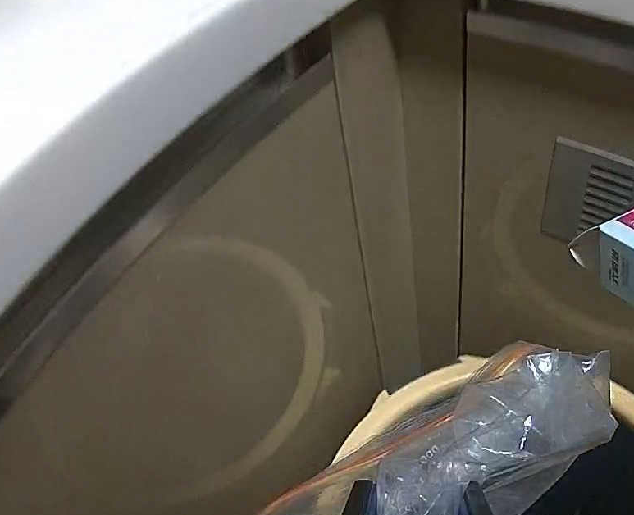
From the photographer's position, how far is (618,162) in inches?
12.75

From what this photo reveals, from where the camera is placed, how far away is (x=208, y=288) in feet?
0.939

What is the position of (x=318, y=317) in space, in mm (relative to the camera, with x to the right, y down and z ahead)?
(1, 38, 392)

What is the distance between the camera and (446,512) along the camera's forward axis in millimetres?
134

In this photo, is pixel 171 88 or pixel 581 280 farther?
pixel 581 280

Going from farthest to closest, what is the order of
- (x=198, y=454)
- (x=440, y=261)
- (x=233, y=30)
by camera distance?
(x=440, y=261) > (x=198, y=454) > (x=233, y=30)

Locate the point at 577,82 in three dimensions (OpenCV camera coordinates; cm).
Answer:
(13.9, -10.1, 30.8)

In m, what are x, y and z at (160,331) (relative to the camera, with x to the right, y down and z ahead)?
(-0.070, 0.031, 0.265)

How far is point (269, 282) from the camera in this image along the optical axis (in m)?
0.331

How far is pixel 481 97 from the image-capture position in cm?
35.4

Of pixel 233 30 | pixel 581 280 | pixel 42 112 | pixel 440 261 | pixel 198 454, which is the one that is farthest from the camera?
pixel 440 261

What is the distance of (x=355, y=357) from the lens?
18.20 inches

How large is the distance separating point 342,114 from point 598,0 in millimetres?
151

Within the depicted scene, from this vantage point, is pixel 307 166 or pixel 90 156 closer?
pixel 90 156

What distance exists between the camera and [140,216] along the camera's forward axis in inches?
9.22

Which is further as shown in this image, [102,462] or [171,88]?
[102,462]

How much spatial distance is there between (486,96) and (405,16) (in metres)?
0.069

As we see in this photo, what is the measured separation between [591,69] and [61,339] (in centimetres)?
28.6

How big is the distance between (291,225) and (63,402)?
0.156 meters

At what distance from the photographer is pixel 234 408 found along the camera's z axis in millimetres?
334

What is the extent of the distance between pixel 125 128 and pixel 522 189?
269mm

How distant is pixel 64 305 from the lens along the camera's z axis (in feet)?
0.701

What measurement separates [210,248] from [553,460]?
0.596 feet
